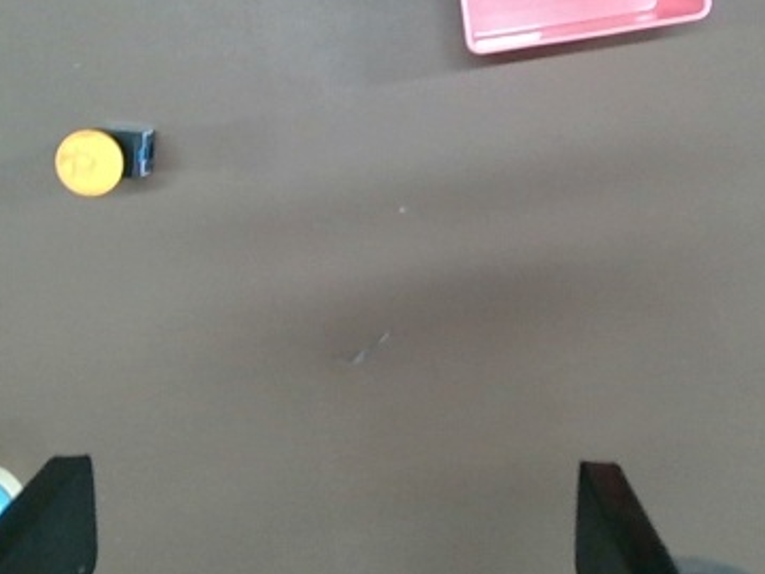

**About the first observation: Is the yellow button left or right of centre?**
left

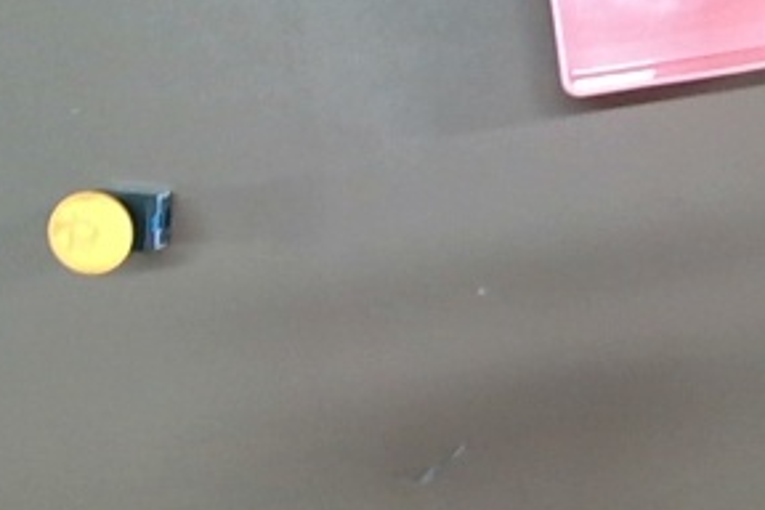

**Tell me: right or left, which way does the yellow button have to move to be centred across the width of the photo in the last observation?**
right

